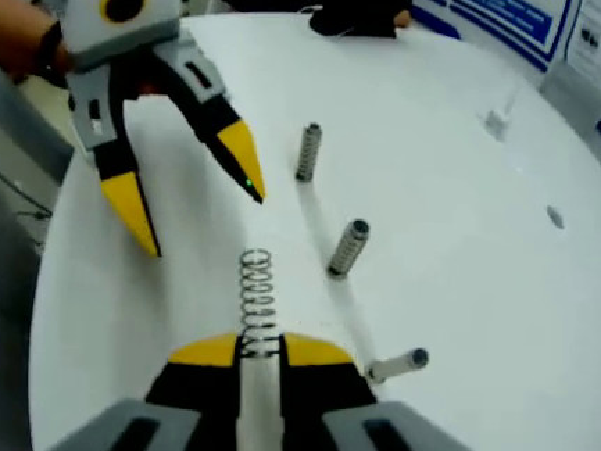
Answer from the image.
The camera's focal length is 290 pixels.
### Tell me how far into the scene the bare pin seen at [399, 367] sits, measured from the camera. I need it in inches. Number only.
5.4

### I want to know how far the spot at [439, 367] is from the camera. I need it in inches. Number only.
7.1

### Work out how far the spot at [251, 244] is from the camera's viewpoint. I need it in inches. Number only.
8.5

